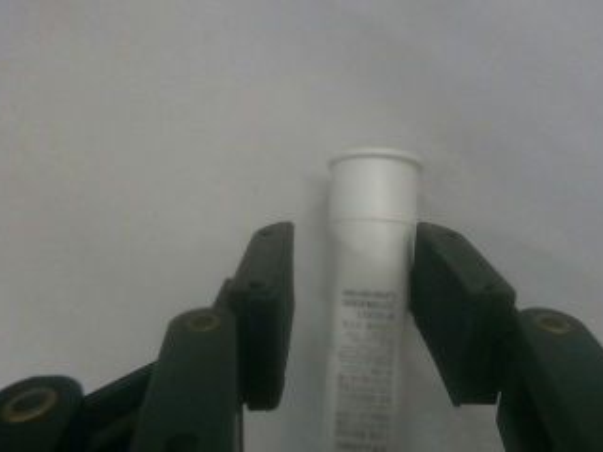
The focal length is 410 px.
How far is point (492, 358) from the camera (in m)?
0.070
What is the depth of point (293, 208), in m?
0.131
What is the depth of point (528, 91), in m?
0.132
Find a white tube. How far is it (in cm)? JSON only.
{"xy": [375, 174], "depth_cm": 10.5}
